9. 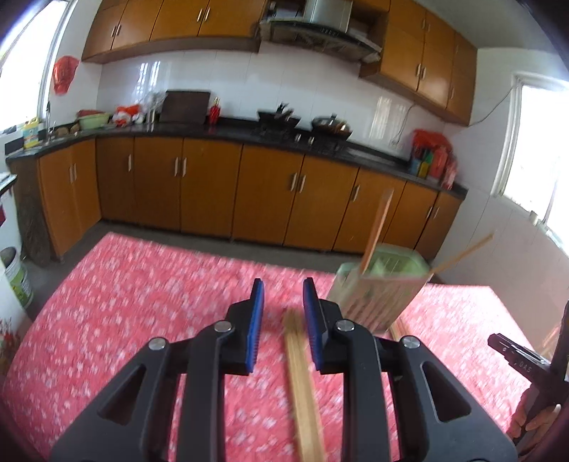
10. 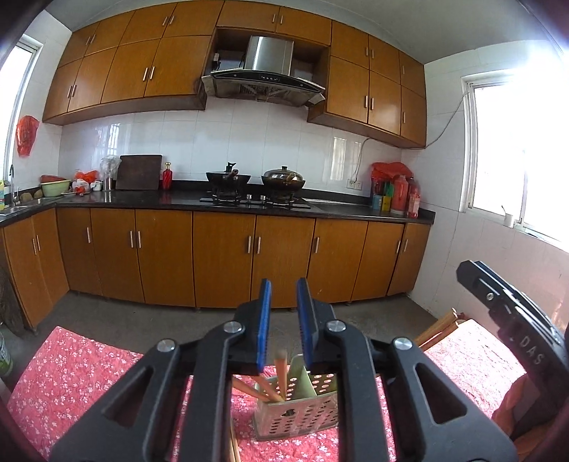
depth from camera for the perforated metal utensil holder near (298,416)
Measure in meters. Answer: 0.19 m
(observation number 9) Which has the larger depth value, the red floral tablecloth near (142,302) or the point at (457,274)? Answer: The point at (457,274)
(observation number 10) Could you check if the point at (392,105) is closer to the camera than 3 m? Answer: Yes
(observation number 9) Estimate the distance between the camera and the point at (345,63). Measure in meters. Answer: 1.43 m
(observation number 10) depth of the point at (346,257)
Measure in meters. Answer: 1.53 m
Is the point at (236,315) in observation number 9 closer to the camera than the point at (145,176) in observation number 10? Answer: Yes
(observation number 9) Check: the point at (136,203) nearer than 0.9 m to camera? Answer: No
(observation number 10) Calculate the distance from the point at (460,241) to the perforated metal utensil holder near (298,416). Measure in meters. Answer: 1.85 m
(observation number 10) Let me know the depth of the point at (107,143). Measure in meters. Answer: 1.37 m
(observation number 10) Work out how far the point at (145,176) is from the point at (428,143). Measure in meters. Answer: 2.57 m
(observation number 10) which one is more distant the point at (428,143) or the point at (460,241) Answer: The point at (428,143)
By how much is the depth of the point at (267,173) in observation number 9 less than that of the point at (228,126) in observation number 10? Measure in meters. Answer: 0.29 m
